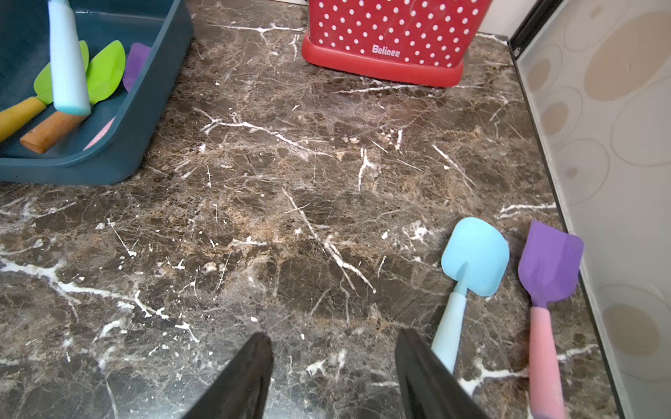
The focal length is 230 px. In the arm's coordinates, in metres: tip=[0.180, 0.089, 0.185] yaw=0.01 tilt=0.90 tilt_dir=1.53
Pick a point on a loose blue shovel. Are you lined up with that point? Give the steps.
Loose blue shovel: pixel (474, 255)
Spot straight below the gripper: (324, 332)
Error right in the picture ≈ 0.180 m
Error up in the picture ≈ 0.080 m
Picture right, in the arm's axes = (cos(yaw), sin(yaw)) = (cos(0.01), sin(0.01)) = (1.000, 0.010)
Picture up, in the arm's axes = (-sin(yaw), cos(yaw)) = (-0.010, 1.000)
Move = error right * picture right + error up * picture up = 0.180 * (1.000, 0.010) + 0.080 * (-0.010, 1.000) = (0.179, 0.082) m
New position = tip + move = (0.180, 0.089) + (0.179, 0.082) = (0.359, 0.171) m
Length of the move = sqrt(0.179^2 + 0.082^2) = 0.197 m
Lined up (within 0.02 m)? 0.197 >= 0.02, so no
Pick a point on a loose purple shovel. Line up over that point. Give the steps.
Loose purple shovel: pixel (550, 265)
Spot straight below the gripper: (324, 332)
Error right in the picture ≈ 0.273 m
Error up in the picture ≈ 0.070 m
Picture right, in the arm's axes = (cos(yaw), sin(yaw)) = (cos(0.01), sin(0.01)) = (1.000, 0.010)
Picture up, in the arm's axes = (-sin(yaw), cos(yaw)) = (-0.010, 1.000)
Move = error right * picture right + error up * picture up = 0.273 * (1.000, 0.010) + 0.070 * (-0.010, 1.000) = (0.272, 0.073) m
New position = tip + move = (0.180, 0.089) + (0.272, 0.073) = (0.452, 0.162) m
Length of the move = sqrt(0.272^2 + 0.073^2) = 0.282 m
Lined up to begin with (within 0.02 m)? 0.282 >= 0.02, so no
